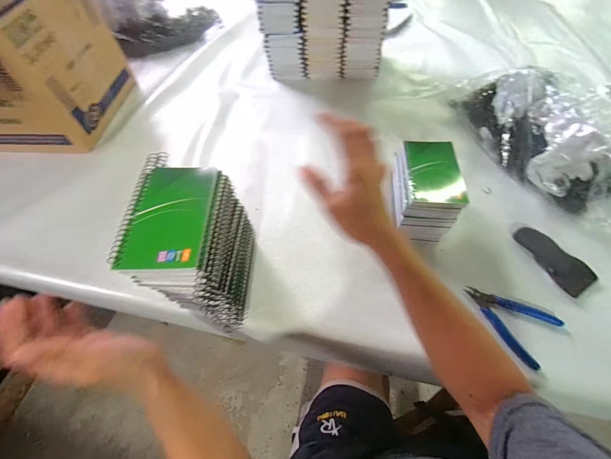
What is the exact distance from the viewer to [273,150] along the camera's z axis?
0.606m

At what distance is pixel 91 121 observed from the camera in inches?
24.49

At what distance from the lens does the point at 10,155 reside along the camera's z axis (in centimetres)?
59.4

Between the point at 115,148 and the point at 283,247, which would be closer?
the point at 283,247

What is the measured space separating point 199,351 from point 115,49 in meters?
0.992

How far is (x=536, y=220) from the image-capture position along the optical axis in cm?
50.8

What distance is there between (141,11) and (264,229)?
0.767 meters

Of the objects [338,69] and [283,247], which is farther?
[338,69]

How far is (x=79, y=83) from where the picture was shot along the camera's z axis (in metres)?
0.592

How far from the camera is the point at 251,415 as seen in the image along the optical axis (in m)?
1.037

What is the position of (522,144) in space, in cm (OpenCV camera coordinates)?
(38.4, -14.9, 51.0)

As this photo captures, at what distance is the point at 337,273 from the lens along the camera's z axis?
456 mm

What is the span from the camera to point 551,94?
477mm

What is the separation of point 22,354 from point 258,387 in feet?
3.230

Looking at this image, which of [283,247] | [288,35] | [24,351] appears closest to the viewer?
[24,351]

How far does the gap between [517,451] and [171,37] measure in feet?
3.575

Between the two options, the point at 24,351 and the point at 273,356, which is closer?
the point at 24,351

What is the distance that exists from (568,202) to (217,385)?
3.792ft

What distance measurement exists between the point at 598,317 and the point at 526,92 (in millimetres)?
372

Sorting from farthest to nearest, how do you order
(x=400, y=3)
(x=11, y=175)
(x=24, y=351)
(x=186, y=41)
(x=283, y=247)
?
(x=400, y=3) → (x=186, y=41) → (x=11, y=175) → (x=283, y=247) → (x=24, y=351)

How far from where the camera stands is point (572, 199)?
0.458m

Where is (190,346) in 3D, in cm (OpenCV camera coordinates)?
(-44.1, 44.9, 111.5)

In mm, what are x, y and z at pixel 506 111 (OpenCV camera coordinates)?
(373, -218, 535)
